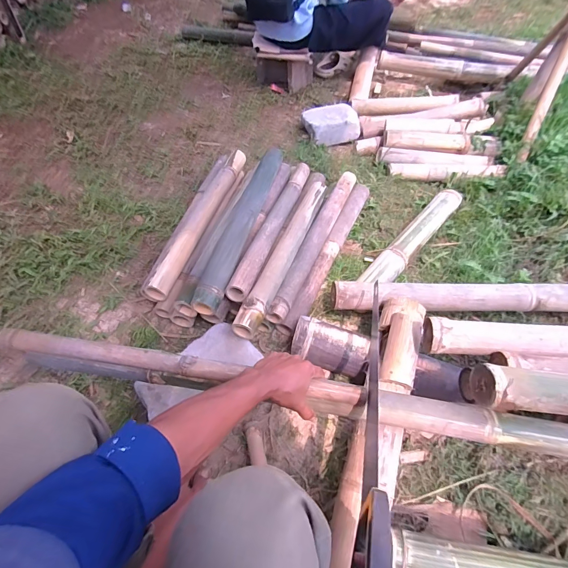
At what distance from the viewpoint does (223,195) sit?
1.104 metres

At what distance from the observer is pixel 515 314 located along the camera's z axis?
89.7 cm

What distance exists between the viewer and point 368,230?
45.01 inches

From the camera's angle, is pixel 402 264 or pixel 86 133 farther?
pixel 86 133

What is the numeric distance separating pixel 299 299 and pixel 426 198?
0.702 metres

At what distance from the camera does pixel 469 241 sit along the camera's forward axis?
1.109m

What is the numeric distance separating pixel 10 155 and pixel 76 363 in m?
1.034

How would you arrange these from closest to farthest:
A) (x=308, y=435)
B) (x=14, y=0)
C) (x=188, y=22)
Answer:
(x=308, y=435), (x=14, y=0), (x=188, y=22)

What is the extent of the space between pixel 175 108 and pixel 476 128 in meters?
1.345

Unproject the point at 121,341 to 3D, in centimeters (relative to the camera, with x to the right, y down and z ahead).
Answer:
(-40.7, 14.4, 86.5)

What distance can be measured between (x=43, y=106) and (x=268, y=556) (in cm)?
181.4

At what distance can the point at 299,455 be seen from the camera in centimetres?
72.2

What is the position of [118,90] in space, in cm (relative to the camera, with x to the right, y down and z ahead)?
(-77.6, -91.1, 162.2)

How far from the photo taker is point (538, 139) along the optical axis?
1.295 metres

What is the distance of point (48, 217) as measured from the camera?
1.056 meters

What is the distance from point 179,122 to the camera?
4.877 ft

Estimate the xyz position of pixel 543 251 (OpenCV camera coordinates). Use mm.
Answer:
(777, -96, 1035)

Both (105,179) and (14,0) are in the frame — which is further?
(14,0)

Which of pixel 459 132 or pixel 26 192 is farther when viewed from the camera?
pixel 459 132

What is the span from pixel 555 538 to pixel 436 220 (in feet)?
2.715

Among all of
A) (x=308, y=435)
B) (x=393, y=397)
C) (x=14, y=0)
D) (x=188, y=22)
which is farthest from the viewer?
(x=188, y=22)

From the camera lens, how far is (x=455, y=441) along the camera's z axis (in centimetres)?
73.1

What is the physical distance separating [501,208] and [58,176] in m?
1.531
